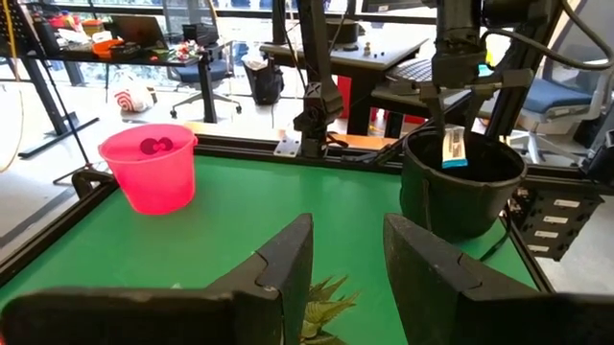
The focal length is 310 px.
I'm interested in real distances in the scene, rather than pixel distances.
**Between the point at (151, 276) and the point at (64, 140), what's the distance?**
277.6 centimeters

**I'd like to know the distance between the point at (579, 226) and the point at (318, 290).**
66.3 centimeters

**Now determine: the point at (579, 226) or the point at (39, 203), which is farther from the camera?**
the point at (39, 203)

